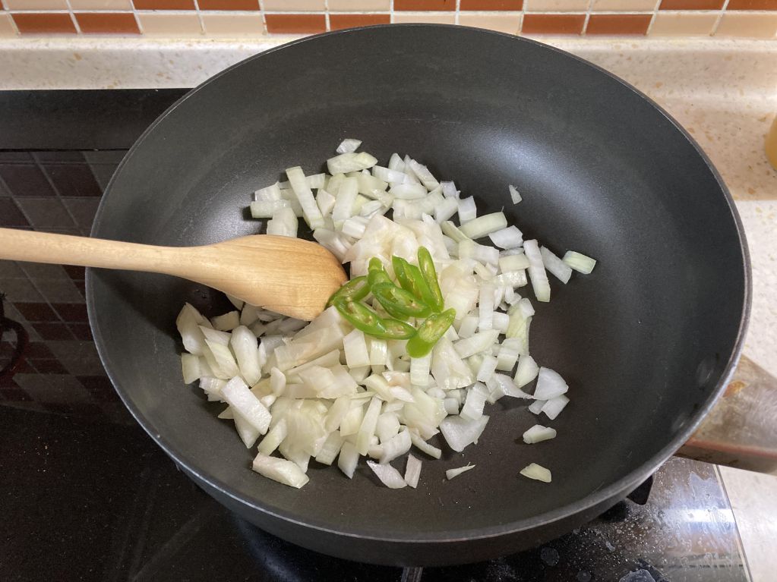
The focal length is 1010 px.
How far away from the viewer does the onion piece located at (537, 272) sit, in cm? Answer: The onion piece located at (537, 272) sits about 49.4 centimetres away.
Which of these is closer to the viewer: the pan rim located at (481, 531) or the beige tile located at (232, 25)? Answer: Closer: the pan rim
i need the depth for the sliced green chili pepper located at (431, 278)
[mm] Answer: I'd say 462 millimetres.
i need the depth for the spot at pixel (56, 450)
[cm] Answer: Its depth is about 44.5 centimetres.
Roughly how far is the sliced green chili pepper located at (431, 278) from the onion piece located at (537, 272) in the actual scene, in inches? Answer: 2.5 inches or so.
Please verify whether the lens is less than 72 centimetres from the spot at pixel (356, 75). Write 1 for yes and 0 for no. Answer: 1
